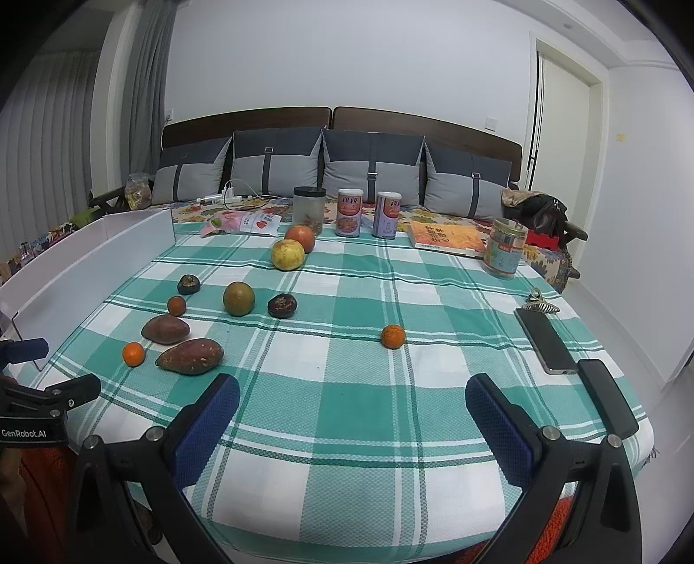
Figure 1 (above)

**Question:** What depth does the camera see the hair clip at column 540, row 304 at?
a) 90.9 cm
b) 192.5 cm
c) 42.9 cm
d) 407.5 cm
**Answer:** c

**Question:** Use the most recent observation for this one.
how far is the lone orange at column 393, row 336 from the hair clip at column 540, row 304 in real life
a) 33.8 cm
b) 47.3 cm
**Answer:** a

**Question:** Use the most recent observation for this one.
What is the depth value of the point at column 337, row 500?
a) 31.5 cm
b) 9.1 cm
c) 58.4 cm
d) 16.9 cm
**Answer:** d

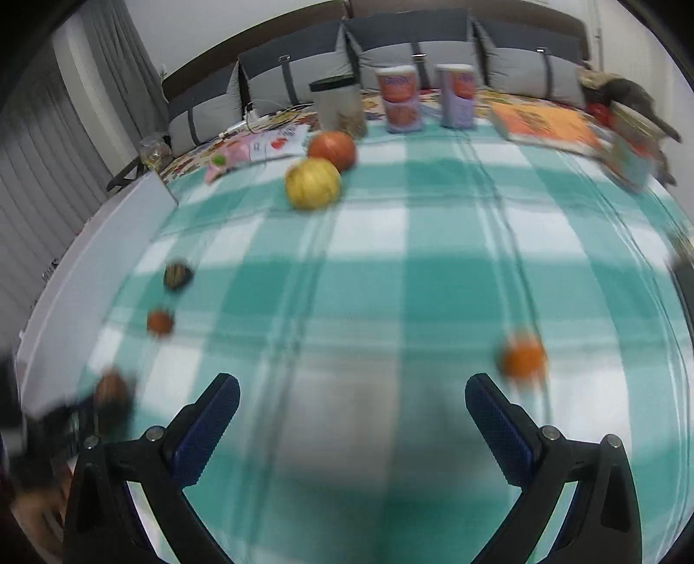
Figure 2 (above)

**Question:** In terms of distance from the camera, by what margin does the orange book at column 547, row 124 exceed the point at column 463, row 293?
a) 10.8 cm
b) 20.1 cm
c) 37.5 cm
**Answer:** a

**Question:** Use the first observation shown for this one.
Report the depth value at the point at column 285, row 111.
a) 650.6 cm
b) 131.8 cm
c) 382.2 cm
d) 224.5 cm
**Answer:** b

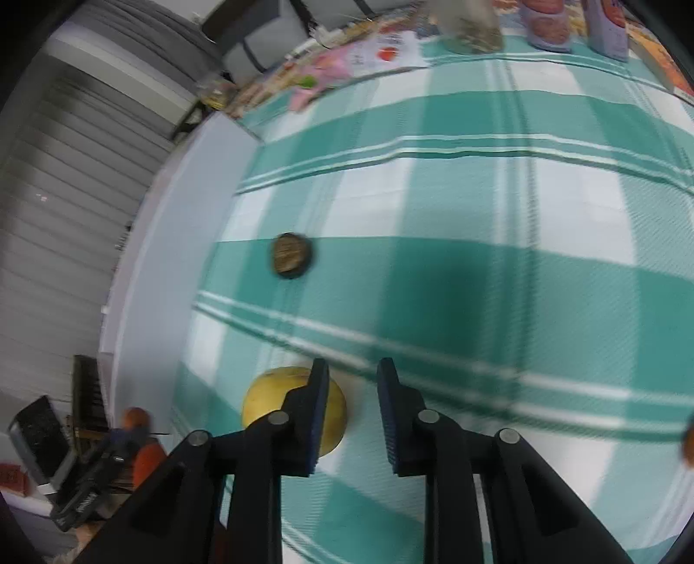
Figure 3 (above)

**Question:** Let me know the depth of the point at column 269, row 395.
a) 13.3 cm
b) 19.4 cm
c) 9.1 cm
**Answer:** a

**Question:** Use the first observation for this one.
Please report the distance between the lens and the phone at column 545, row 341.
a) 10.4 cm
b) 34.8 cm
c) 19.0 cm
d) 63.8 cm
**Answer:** b

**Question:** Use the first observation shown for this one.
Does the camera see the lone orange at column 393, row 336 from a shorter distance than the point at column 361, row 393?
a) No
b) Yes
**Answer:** a

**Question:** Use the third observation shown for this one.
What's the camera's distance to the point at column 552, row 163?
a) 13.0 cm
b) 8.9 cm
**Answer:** a

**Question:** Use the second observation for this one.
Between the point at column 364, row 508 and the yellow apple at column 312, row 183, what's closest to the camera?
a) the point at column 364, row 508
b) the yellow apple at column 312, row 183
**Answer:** a

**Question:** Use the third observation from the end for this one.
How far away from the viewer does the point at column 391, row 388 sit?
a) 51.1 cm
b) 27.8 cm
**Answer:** b

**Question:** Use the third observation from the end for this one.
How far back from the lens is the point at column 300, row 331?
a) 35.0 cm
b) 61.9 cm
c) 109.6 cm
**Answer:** a

